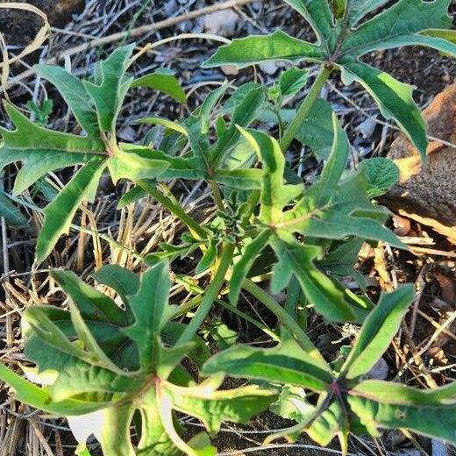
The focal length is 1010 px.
1. If you measured from the camera, would the plant stem @ (222, 304) or the rosette of leaves @ (126, 373) be closer?
The rosette of leaves.
